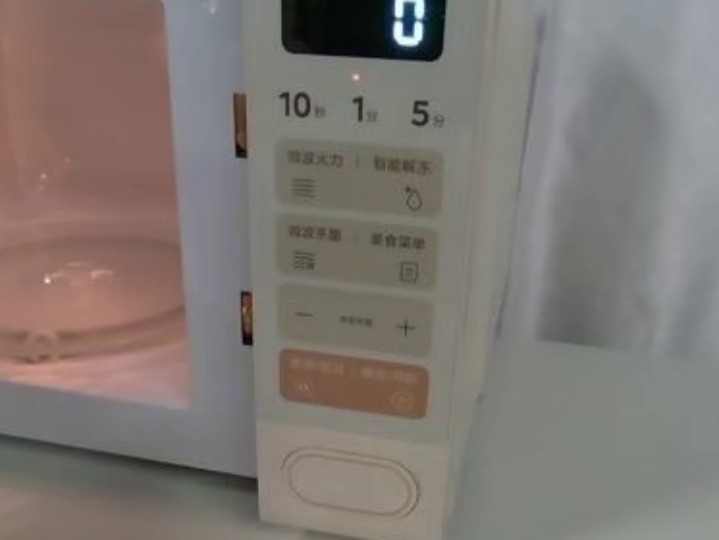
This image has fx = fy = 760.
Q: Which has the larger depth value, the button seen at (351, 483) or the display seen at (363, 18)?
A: the button
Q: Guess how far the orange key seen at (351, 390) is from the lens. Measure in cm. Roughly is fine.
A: roughly 30 cm
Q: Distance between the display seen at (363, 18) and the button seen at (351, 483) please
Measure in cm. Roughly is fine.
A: roughly 18 cm
